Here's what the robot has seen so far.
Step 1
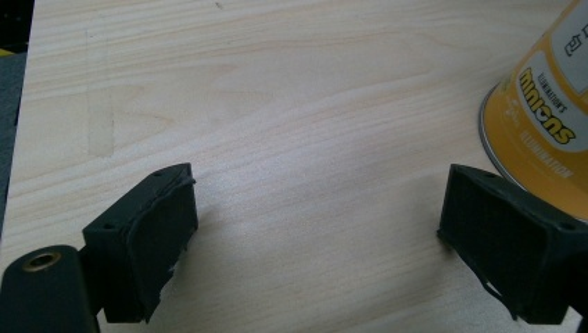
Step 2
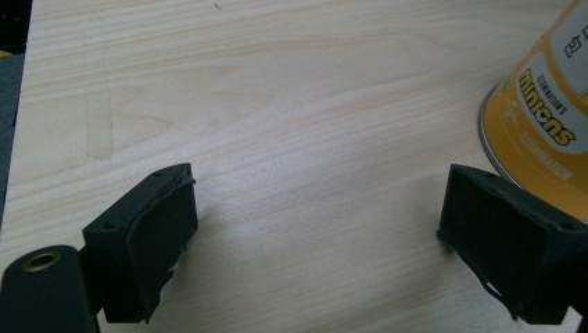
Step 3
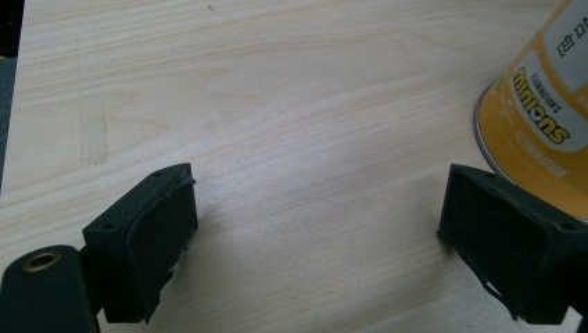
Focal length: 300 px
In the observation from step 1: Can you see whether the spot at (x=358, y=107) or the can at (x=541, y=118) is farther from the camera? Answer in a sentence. Ranking the spot at (x=358, y=107) and the can at (x=541, y=118) by depth, the farther comes out as the spot at (x=358, y=107).
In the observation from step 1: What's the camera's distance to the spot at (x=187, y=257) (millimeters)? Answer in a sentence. Seen from the camera, the spot at (x=187, y=257) lies at a depth of 98 mm.
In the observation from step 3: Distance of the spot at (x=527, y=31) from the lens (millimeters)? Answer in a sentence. In camera coordinates, the spot at (x=527, y=31) has a depth of 150 mm.
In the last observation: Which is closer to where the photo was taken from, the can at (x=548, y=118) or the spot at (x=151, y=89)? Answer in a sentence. Of the can at (x=548, y=118) and the spot at (x=151, y=89), the lower depth value goes to the can at (x=548, y=118).
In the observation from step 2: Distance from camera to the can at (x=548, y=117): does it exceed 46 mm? Yes
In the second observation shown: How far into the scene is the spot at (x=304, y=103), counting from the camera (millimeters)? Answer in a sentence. The spot at (x=304, y=103) sits 128 mm from the camera.
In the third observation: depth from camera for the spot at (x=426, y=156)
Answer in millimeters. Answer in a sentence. From where the picture was taken, the spot at (x=426, y=156) is about 116 mm away.
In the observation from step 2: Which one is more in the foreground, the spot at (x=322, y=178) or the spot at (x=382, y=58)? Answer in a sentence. Between the spot at (x=322, y=178) and the spot at (x=382, y=58), the one closer to the camera is the spot at (x=322, y=178).
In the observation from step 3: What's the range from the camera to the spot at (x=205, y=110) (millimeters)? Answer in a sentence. Seen from the camera, the spot at (x=205, y=110) lies at a depth of 126 mm.
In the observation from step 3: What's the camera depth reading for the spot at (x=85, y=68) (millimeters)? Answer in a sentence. The spot at (x=85, y=68) is at a depth of 136 mm.
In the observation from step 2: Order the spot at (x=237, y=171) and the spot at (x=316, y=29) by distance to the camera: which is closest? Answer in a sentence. For the spot at (x=237, y=171) versus the spot at (x=316, y=29), closer to the camera is the spot at (x=237, y=171).
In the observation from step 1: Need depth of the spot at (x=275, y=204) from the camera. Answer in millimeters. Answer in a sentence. From the lens, the spot at (x=275, y=204) is about 107 mm away.
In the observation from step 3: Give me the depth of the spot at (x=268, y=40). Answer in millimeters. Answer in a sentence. From where the picture was taken, the spot at (x=268, y=40) is about 146 mm away.
